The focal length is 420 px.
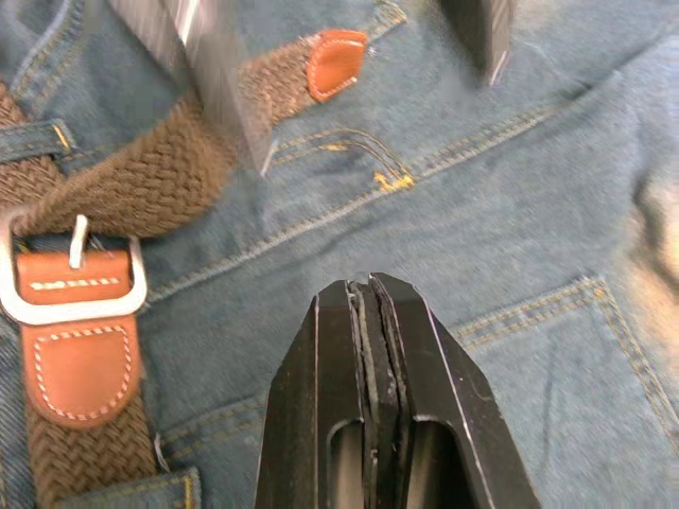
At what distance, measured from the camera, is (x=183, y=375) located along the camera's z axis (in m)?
0.158

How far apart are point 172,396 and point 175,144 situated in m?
0.091

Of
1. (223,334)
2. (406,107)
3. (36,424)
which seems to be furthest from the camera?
(406,107)

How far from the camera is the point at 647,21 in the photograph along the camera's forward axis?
297 mm

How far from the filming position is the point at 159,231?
6.14 inches

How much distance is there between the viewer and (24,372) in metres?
0.134

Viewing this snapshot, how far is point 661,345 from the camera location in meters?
0.202

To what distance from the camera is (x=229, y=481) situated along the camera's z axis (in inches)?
5.68

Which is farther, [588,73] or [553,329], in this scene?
[588,73]

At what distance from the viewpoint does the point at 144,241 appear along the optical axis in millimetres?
165

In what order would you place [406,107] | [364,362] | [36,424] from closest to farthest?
1. [364,362]
2. [36,424]
3. [406,107]

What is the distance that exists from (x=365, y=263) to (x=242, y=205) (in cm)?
6.0

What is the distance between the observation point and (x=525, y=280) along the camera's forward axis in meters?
0.200

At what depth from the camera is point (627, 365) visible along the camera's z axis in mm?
196

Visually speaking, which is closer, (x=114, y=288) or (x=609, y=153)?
(x=114, y=288)

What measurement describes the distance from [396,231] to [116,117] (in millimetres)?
137

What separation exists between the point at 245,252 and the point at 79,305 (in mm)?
63

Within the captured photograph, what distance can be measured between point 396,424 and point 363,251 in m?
0.129

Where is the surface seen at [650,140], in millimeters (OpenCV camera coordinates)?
(185, -65, 245)

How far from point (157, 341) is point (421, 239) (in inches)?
4.75

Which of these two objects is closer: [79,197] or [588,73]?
[79,197]

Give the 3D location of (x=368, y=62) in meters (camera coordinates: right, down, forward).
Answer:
(0.016, -0.106, 0.232)

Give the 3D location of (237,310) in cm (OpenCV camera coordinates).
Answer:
(-4.1, 2.4, 16.7)
